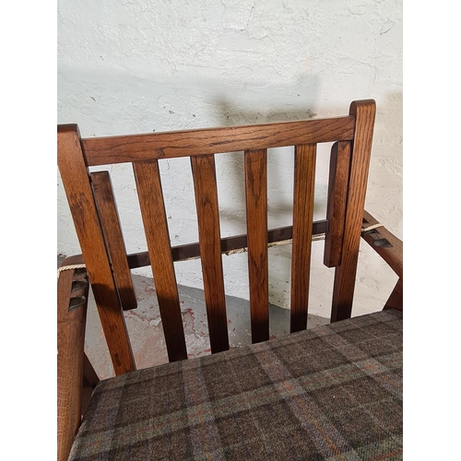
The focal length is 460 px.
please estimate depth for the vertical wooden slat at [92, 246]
I'd estimate 0.826 meters.
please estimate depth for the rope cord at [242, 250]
I'd estimate 0.933 meters.
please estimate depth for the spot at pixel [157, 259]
I'd estimate 0.864 meters.
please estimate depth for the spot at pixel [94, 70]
I'd estimate 1.174 meters.
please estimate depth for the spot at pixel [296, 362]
I'd estimate 0.836 meters.
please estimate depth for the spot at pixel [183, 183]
I'd estimate 1.309 meters.
